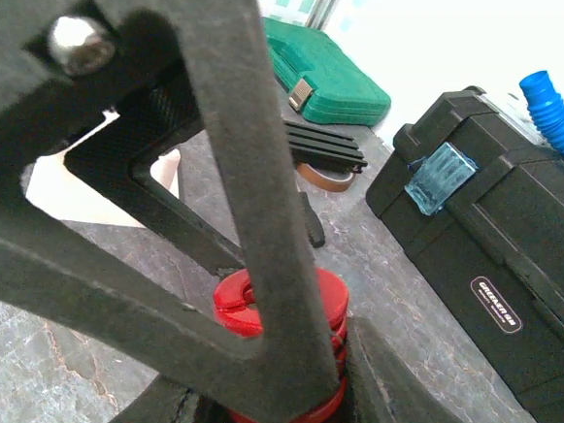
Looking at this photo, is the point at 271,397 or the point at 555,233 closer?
the point at 271,397

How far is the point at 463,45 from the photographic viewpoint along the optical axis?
0.568 meters

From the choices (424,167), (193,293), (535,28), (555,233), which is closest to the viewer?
(193,293)

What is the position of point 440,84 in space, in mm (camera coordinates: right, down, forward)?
(251, -201, 603)

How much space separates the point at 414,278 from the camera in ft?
1.454

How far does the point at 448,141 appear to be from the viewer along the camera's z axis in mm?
402

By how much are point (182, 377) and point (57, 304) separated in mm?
24

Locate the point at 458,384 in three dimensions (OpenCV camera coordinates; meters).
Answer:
(0.169, 0.166, 0.364)

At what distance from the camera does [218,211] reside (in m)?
0.382

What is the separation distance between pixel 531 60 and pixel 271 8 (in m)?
0.457

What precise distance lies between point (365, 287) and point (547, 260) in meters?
0.165

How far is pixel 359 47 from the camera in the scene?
2.368 feet

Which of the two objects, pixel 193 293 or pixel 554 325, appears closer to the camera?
pixel 193 293

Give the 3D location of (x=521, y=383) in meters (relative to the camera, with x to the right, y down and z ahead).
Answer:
(0.237, 0.171, 0.377)

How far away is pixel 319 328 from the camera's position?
0.065 metres

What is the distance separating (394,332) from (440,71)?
43.3 cm

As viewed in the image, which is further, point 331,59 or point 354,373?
point 331,59

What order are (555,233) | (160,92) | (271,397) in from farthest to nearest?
(555,233) > (160,92) > (271,397)

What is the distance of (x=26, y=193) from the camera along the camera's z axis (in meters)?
0.288

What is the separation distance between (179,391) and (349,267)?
0.363 m

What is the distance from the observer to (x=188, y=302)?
300 millimetres

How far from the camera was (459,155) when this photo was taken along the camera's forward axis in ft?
1.272

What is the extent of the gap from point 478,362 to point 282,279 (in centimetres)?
42.0
